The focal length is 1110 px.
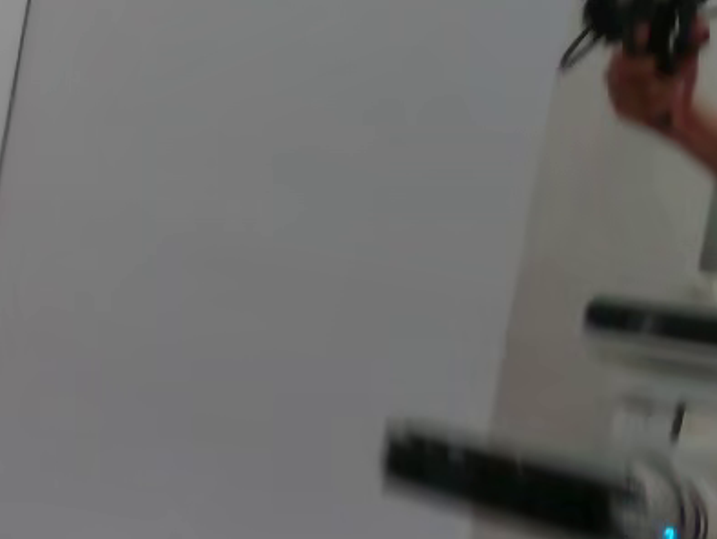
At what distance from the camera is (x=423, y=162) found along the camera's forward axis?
751mm

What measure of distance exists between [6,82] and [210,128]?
0.142m

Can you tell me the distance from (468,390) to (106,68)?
1.082 ft

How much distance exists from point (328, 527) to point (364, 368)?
0.109 m

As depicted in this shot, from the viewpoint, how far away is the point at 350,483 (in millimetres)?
757

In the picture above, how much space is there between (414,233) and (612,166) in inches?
37.31

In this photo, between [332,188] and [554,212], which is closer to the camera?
[332,188]

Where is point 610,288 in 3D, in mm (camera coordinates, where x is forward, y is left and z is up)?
(1635, -358, -26)

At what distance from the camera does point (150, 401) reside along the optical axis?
758 millimetres

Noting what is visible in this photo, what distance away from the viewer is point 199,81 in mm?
750

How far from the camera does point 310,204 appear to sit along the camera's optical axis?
751 mm

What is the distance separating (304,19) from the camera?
75.1cm

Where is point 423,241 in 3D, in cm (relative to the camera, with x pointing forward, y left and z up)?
(75.1, -4.3, 1.9)

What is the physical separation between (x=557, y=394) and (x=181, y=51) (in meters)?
1.026

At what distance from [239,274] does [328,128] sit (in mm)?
117

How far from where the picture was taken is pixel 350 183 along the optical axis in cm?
75.1

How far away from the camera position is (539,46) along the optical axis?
2.475 ft

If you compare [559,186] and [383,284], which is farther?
[559,186]

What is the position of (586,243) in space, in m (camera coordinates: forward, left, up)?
(1.632, -0.326, 0.039)

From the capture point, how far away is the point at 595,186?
1.632m

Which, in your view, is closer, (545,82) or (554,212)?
(545,82)
